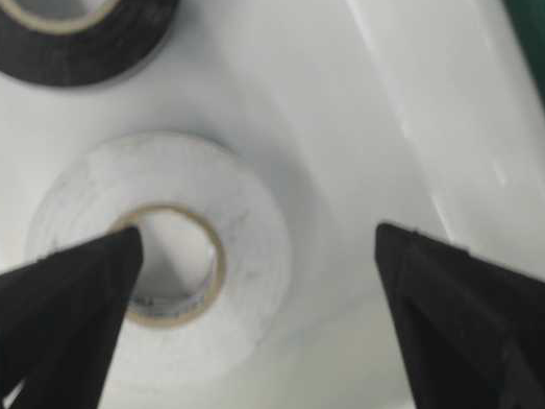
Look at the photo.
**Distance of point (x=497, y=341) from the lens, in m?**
~0.089 meters

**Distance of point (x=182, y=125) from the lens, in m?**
~0.211 meters

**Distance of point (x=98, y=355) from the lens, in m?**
~0.128 meters

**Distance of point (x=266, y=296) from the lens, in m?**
~0.202 meters

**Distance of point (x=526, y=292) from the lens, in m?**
~0.104 meters

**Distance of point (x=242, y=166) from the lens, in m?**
~0.199 meters

